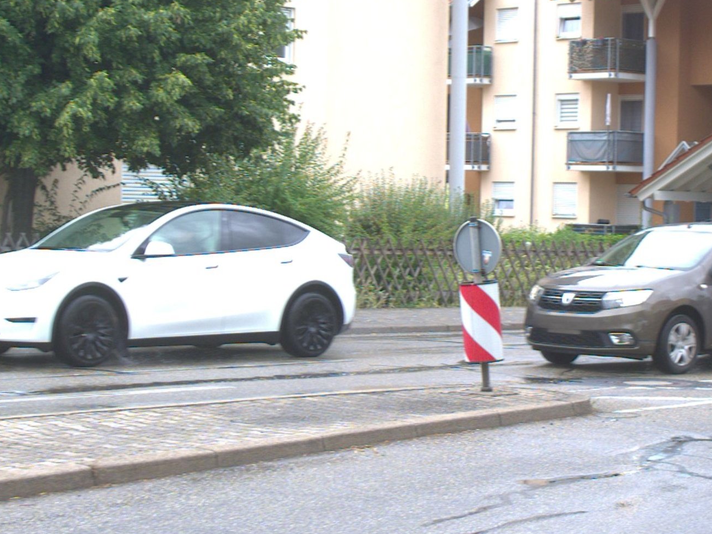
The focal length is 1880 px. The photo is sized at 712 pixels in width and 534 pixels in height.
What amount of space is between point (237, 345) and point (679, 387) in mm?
4500

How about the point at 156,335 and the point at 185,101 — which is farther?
the point at 185,101

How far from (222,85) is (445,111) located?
13137 millimetres

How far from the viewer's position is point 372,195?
35.2 metres

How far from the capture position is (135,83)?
2311cm

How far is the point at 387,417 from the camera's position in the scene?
1312 centimetres

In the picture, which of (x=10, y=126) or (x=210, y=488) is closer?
(x=210, y=488)

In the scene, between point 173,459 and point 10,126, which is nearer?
point 173,459

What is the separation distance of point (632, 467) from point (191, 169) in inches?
624

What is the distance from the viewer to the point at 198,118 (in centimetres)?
2333

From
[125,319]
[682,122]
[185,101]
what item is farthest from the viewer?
[682,122]

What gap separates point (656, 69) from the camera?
188ft

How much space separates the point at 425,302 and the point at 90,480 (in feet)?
61.5

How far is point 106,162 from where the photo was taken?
91.0ft

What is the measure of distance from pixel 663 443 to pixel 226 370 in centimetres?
619

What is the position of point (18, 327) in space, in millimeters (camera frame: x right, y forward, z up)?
(-3286, 18270, -585)

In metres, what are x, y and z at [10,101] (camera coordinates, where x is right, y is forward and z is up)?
(-4.19, 22.64, 1.99)

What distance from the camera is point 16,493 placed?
368 inches

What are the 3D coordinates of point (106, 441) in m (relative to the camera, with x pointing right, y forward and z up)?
(-1.50, 11.35, -1.05)

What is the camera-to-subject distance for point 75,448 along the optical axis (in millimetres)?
10941

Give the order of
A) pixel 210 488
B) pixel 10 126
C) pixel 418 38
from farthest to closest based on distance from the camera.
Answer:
1. pixel 418 38
2. pixel 10 126
3. pixel 210 488

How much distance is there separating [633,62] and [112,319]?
40.3 meters

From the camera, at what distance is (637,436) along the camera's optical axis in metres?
13.3
